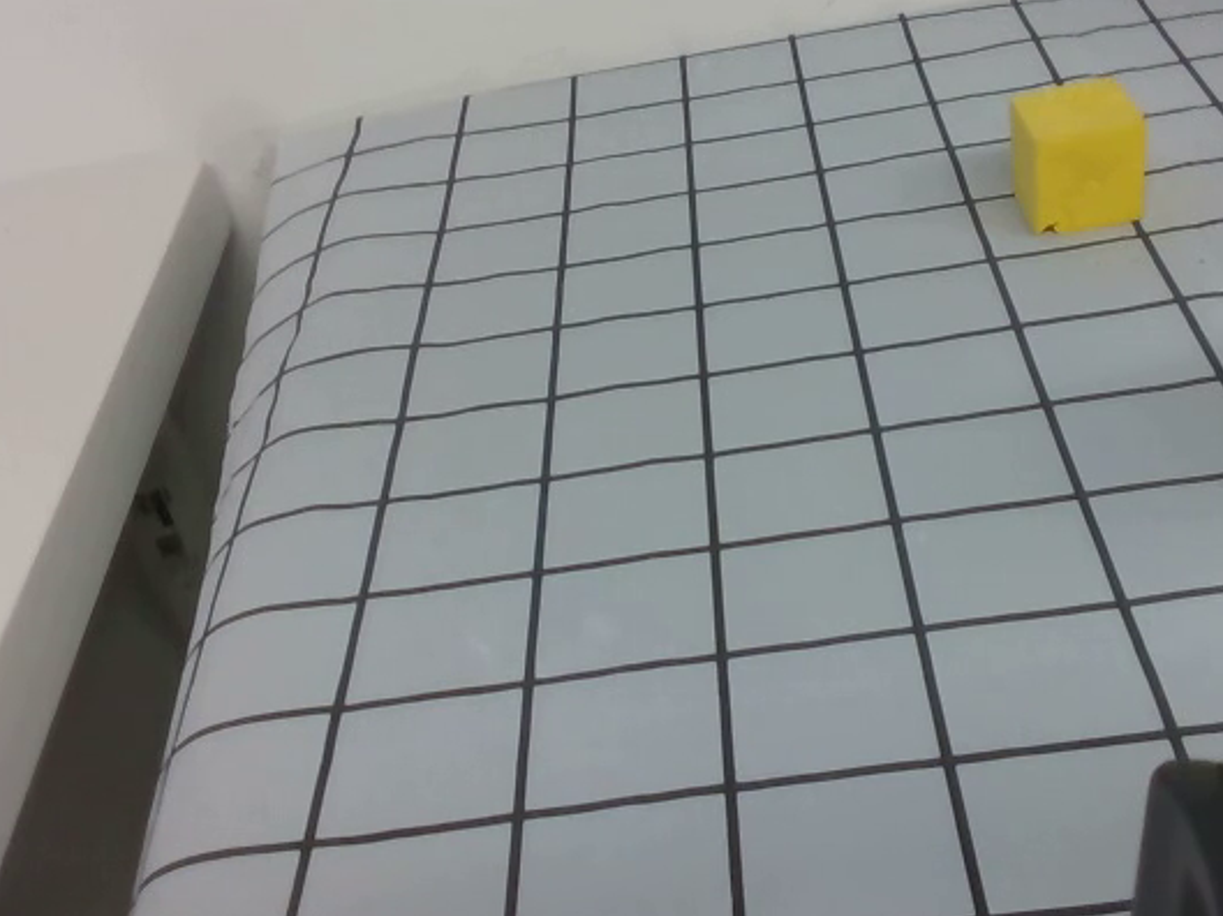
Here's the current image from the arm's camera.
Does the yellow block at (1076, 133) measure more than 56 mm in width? Nope.
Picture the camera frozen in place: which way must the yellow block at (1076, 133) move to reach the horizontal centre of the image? Left.
